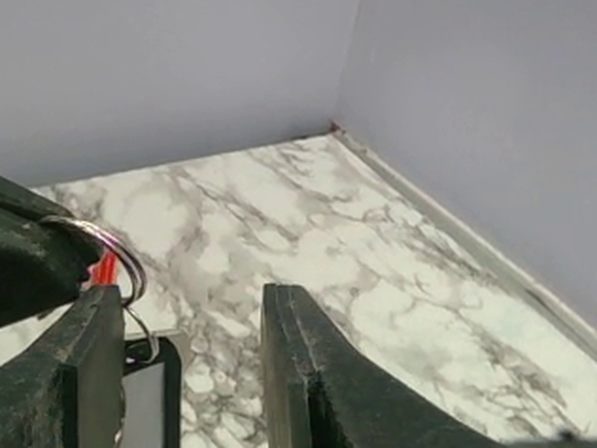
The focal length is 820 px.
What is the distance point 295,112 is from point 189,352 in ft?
1.432

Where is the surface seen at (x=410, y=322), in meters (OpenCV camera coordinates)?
(0.100, 0.088, 0.754)

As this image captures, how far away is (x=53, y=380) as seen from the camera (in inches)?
3.71

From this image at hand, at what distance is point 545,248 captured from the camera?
82.9 centimetres

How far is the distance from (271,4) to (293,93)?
0.428ft

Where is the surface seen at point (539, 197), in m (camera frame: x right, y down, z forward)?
(0.233, -0.026, 0.820)

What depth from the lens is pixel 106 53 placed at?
817 mm

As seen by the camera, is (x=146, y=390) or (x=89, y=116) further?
(x=89, y=116)

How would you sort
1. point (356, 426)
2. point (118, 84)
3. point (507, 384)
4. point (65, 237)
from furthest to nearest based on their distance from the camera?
point (118, 84) > point (507, 384) > point (65, 237) > point (356, 426)

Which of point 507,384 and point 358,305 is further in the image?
point 358,305

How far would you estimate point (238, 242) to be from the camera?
0.797 m

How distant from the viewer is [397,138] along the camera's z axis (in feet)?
3.189

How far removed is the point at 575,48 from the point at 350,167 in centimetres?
29.4

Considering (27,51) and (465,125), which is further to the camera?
(465,125)

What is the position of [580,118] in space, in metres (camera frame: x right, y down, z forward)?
(0.254, -0.097, 0.761)

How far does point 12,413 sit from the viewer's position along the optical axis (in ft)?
0.277

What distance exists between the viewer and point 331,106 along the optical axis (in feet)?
3.444

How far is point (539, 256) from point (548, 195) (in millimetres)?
65

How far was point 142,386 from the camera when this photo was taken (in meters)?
0.152

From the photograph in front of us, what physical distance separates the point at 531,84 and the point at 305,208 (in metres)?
0.256

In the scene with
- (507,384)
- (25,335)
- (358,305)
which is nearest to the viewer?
(25,335)

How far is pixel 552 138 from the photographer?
790mm

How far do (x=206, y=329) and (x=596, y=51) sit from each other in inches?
16.34
